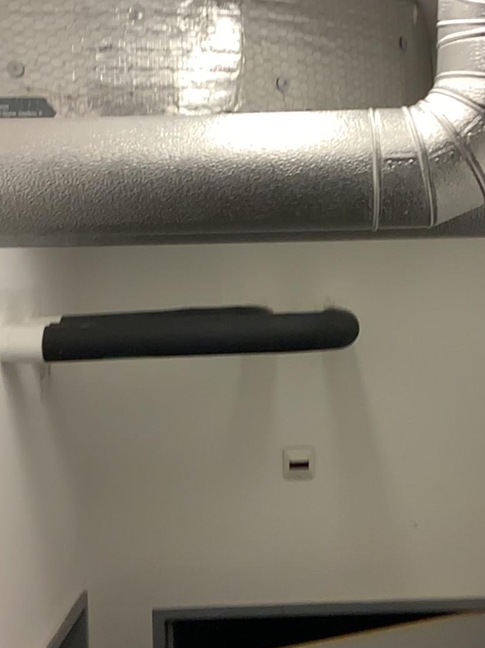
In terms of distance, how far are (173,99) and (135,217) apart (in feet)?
2.72

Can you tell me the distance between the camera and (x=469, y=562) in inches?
110

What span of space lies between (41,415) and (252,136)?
1.39 m

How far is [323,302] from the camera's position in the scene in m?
2.79

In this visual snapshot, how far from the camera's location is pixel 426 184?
1.15m

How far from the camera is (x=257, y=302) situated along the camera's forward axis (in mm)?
2789

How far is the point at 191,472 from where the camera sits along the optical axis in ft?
9.21

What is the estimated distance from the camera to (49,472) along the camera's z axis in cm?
249

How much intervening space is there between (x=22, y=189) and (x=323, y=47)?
1104 mm

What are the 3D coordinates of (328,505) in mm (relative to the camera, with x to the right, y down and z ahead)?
(240, 504, 2799)

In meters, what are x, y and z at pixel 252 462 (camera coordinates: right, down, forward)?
(0.03, 0.38, 2.80)

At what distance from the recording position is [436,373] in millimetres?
2778

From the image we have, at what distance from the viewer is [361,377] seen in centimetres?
278

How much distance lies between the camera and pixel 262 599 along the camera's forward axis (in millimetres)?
2821

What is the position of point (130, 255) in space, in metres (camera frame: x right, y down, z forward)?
(-0.31, -0.19, 2.77)
